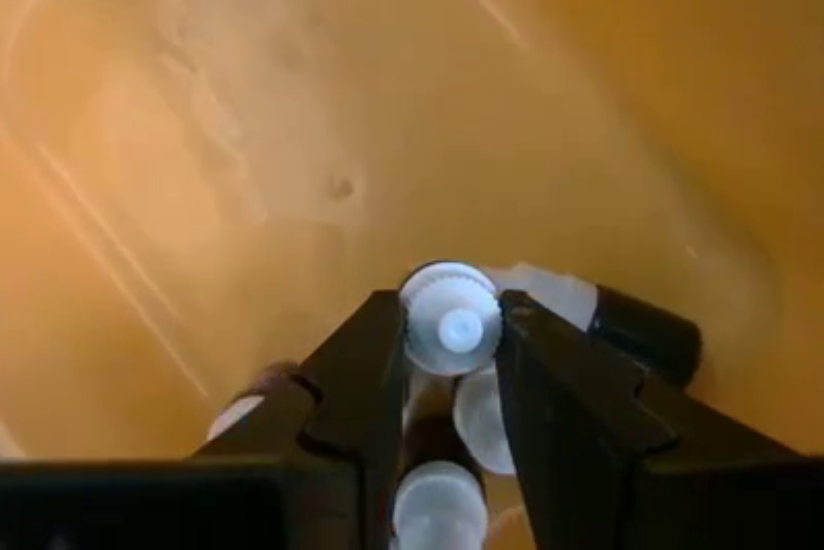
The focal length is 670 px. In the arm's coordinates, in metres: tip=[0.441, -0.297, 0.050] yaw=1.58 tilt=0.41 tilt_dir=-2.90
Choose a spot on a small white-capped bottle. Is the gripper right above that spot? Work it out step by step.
Small white-capped bottle: pixel (447, 325)
Spot straight below the gripper: (455, 315)
Gap right in the image: about -0.001 m
Gap up in the image: about -0.001 m
Image right, in the arm's axes = (cos(yaw), sin(yaw)) = (cos(1.58), sin(1.58)) = (-0.009, 1.000)
Image up, in the arm's axes = (-sin(yaw), cos(yaw)) = (-1.000, -0.009)
Move = gap right * image right + gap up * image up = -0.001 * (-0.009, 1.000) + (-0.001) * (-1.000, -0.009) = (0.001, -0.001) m
Goal = tip + move = (0.441, -0.297) + (0.001, -0.001) = (0.442, -0.298) m
Distance to move = sqrt(0.001^2 + (-0.001)^2) = 0.001 m
Lined up (within 0.02 m)? 0.001 < 0.02, so yes
